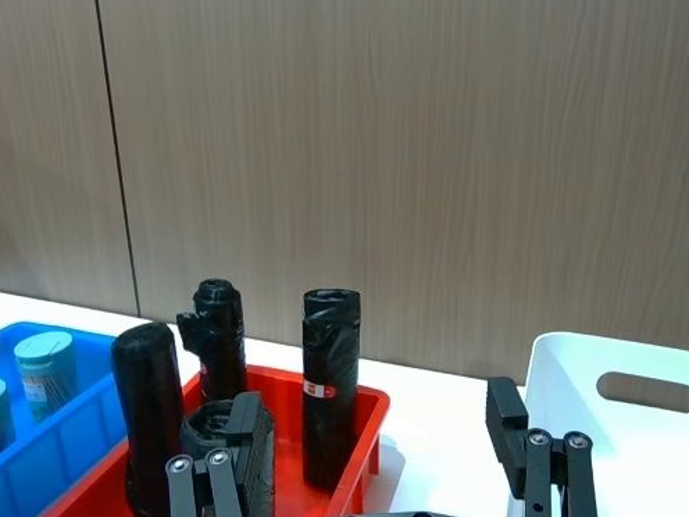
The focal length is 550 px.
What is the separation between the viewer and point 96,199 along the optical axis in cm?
71.8

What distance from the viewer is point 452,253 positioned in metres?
0.583

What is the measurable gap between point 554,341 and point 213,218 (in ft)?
1.352

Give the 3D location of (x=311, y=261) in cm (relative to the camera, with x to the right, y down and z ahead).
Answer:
(-3.8, 0.4, 64.4)

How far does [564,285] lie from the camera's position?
0.554 m

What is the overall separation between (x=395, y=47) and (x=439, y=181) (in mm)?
140

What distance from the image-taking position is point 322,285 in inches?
25.58

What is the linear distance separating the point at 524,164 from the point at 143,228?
1.556 ft

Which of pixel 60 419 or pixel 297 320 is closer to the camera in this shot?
pixel 60 419

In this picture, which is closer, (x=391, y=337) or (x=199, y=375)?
(x=199, y=375)

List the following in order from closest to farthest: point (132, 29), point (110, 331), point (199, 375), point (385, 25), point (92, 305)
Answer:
point (199, 375)
point (385, 25)
point (132, 29)
point (110, 331)
point (92, 305)

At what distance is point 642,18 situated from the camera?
44.9 centimetres

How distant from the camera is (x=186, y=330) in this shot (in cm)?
45.5

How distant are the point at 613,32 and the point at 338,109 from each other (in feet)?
0.883

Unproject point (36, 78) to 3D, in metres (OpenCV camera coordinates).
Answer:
(-0.386, -0.226, 0.683)

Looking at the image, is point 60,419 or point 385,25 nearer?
point 60,419

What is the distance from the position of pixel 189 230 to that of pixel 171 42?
8.73 inches

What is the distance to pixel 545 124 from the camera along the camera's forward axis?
506mm

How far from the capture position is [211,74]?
604 mm

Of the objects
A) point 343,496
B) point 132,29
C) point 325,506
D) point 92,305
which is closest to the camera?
point 343,496

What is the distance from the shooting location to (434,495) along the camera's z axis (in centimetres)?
46.3

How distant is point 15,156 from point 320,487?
602 millimetres

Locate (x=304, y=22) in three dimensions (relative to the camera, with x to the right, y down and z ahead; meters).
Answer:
(-0.040, -0.241, 0.549)
